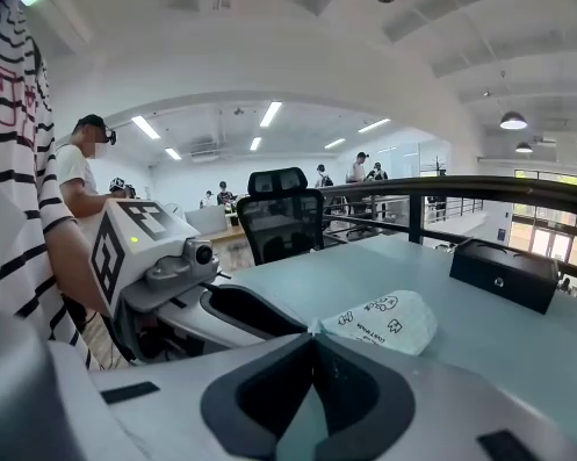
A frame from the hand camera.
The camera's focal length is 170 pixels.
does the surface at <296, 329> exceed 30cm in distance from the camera no
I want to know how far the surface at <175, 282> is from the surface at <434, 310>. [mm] 394
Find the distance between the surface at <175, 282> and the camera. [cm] 12.5
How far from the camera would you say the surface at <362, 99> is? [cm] 220.9
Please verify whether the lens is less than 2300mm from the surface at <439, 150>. no
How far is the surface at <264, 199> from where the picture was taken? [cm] 106.1
